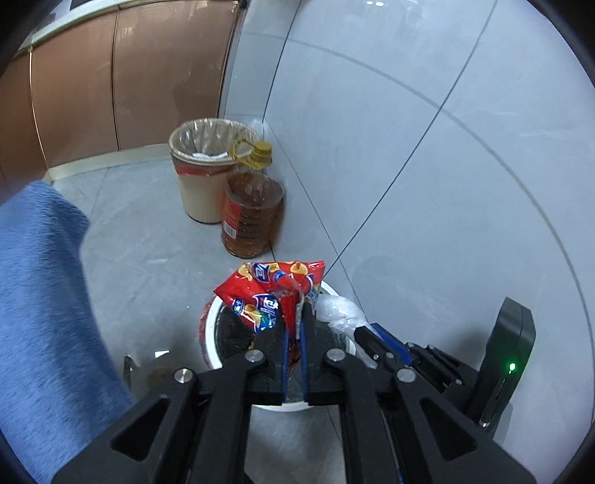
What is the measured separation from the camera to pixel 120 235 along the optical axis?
607mm

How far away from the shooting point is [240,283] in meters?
0.14

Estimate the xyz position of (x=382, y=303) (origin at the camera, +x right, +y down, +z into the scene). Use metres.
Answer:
(0.133, 0.080, 0.322)

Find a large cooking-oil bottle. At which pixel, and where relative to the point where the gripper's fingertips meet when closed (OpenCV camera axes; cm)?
(253, 219), offset (-10.6, -11.3, 44.3)

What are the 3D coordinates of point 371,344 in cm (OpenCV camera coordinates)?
(6.7, 8.1, 17.7)

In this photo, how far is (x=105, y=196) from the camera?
0.66 meters

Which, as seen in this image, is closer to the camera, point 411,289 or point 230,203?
point 411,289

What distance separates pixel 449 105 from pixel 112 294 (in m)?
0.82

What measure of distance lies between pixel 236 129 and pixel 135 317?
0.66 m

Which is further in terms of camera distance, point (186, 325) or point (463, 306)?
point (186, 325)

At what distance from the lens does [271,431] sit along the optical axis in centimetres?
43.5

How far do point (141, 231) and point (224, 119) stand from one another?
474 mm

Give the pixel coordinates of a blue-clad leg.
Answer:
(44, 298)

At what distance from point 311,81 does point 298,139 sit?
0.488 ft

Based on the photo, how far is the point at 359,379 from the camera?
2.48 inches

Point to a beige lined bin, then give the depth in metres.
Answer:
[197,175], 0.543 metres

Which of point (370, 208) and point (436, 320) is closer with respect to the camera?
point (436, 320)

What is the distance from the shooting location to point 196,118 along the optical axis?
2.514 feet

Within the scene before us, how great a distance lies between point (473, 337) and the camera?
18.0 centimetres

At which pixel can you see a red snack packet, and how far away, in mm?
(273, 292), 130 mm

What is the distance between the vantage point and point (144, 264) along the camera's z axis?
0.59m
